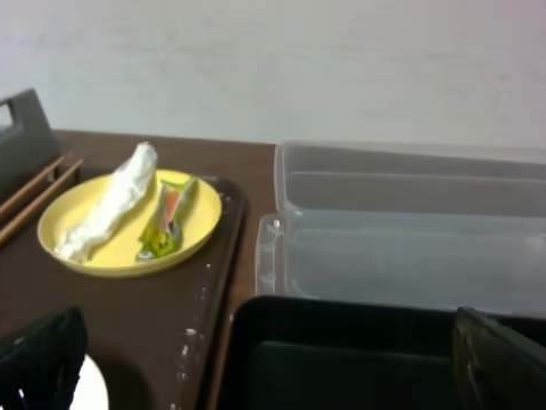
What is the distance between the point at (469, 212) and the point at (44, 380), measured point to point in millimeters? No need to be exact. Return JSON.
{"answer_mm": 418}

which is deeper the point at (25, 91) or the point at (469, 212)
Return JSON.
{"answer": "point at (25, 91)"}

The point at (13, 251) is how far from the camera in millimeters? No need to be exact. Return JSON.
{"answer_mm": 354}

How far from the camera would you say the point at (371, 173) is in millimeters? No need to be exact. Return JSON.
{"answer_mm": 380}

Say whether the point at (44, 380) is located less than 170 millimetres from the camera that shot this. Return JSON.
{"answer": true}

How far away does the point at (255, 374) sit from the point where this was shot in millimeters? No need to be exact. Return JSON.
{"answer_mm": 261}

